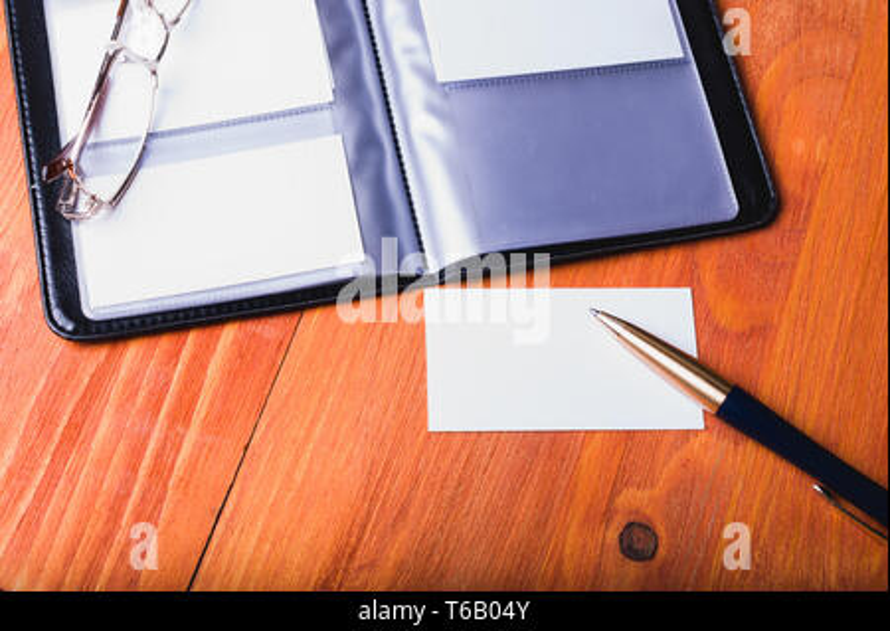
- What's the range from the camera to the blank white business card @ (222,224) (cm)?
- 38.0 centimeters.
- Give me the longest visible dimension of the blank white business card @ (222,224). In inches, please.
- 3.5 inches.
